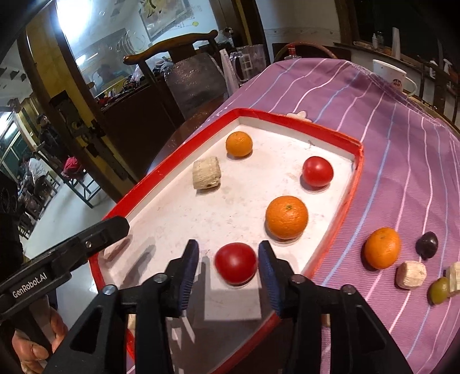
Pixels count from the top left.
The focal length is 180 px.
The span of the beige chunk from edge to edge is 31 mm.
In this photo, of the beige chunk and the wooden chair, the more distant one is the wooden chair.
